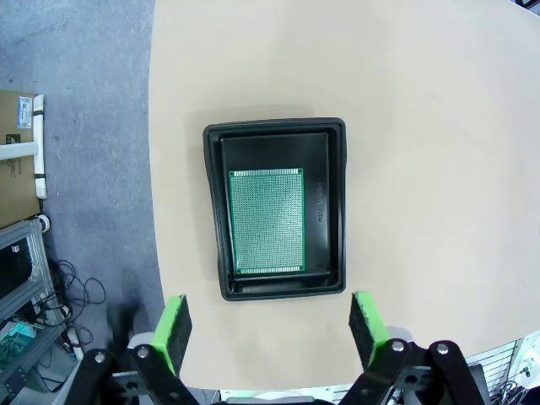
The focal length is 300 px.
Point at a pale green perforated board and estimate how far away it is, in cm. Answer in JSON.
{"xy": [267, 197], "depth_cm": 32.5}
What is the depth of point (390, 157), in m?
0.324
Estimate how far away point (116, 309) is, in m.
1.318
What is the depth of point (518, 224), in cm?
35.3
